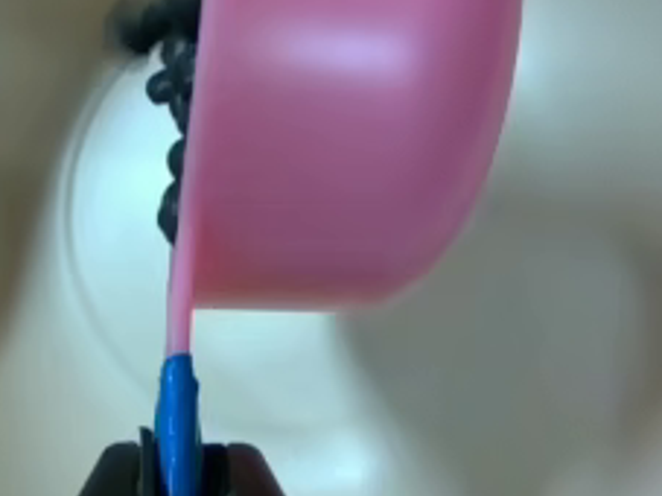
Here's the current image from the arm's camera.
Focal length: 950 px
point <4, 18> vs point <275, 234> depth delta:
92 millimetres
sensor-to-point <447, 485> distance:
175 millimetres
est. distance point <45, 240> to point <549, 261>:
102 millimetres
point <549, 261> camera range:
181 millimetres
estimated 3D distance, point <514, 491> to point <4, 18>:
132 millimetres
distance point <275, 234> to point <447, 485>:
94 millimetres
